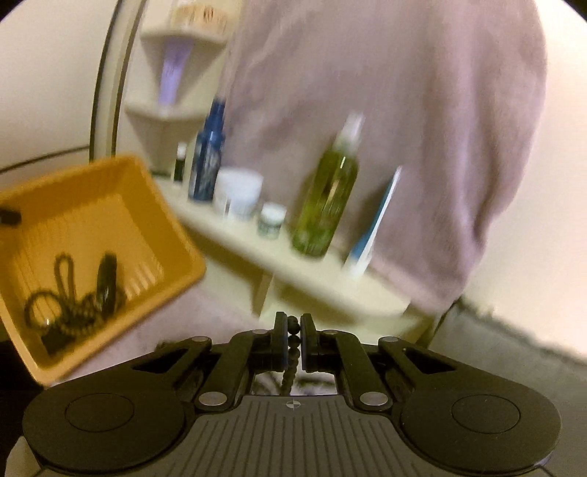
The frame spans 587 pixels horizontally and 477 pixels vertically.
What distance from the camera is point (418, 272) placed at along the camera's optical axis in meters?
0.327

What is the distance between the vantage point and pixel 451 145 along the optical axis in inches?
9.92

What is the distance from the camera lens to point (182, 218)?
371 mm

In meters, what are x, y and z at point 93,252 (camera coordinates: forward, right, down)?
(0.306, -0.269, -0.001)

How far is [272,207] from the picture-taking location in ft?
1.199

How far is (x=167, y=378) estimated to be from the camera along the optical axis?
6.1 centimetres

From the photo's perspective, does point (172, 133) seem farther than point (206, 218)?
Yes

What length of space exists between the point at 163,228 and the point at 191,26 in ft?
0.971

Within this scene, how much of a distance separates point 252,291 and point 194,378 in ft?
1.149

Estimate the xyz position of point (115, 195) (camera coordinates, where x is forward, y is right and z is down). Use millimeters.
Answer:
(357, -271, -91)

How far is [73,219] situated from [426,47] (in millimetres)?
500

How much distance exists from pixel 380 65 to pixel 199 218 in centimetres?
30.5

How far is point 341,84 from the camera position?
11.19 inches

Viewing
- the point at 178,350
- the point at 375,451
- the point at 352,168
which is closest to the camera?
the point at 375,451

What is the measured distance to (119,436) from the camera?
0.124 ft

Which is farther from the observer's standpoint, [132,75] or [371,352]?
[132,75]

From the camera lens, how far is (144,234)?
377mm

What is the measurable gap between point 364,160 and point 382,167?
2.4cm

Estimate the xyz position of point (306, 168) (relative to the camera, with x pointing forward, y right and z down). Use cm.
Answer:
(34.8, 2.1, -11.1)

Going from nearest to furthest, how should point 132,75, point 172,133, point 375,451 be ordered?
1. point 375,451
2. point 132,75
3. point 172,133

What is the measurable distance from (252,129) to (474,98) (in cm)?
29.5

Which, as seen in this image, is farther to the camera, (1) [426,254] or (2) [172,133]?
(2) [172,133]

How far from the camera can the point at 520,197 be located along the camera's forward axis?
26.3 cm
